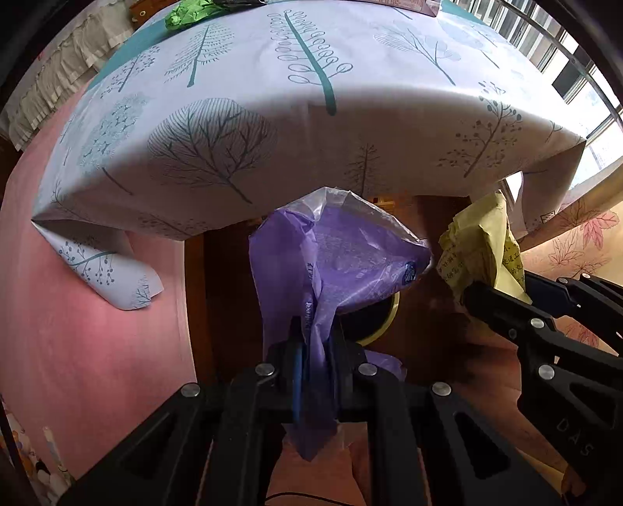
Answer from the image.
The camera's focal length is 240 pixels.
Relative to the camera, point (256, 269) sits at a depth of 10.4 centimeters.
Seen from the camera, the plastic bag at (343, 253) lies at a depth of 10.8 centimeters.
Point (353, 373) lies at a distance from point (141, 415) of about 40.3 centimeters.
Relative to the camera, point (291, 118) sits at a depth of 12.2 centimeters.
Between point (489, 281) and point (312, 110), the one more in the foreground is point (489, 281).
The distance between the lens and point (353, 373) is 7.5 centimeters.
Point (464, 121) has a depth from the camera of 12.3 centimeters.
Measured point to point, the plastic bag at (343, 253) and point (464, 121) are 13.7 centimeters apart.
